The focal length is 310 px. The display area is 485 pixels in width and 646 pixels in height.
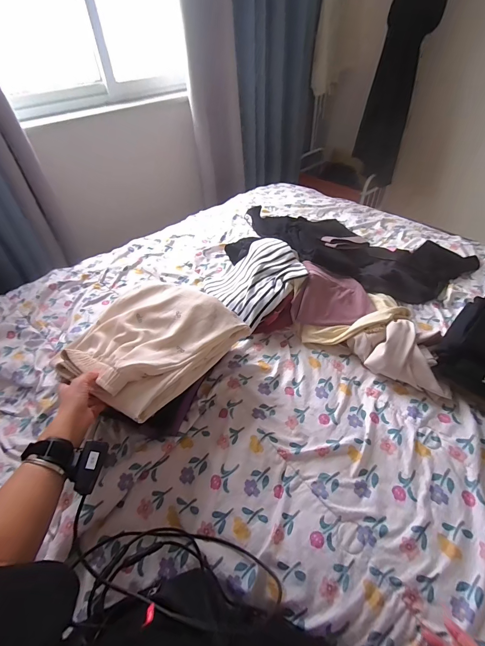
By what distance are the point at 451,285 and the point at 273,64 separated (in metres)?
1.545

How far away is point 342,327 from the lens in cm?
78.4

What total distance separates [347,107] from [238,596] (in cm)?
247.3

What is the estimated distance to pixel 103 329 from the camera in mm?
694

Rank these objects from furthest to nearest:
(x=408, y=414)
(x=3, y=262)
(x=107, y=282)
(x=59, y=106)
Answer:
(x=3, y=262)
(x=59, y=106)
(x=107, y=282)
(x=408, y=414)

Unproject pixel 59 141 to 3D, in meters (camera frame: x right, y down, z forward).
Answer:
(-0.785, -0.779, 1.328)

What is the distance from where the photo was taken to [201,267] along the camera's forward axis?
106.2cm

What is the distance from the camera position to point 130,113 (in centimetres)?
155.0

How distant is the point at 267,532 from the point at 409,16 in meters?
2.154

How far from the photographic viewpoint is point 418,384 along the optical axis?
0.681 meters

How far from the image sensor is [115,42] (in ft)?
4.451

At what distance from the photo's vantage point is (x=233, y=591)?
1.633 feet

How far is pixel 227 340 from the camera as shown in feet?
2.301

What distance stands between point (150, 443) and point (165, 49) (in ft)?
5.921

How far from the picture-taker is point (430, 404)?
677 millimetres

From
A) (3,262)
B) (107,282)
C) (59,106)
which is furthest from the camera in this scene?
(3,262)

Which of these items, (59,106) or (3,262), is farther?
(3,262)

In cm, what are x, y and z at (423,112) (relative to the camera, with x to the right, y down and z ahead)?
(122.1, -142.1, 208.1)

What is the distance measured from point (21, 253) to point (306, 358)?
4.725 feet

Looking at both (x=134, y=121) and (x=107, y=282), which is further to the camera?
(x=134, y=121)

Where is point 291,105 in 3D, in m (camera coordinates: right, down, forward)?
(0.302, -1.345, 1.905)

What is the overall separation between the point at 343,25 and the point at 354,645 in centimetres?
248.5

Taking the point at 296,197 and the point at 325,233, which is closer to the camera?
the point at 325,233
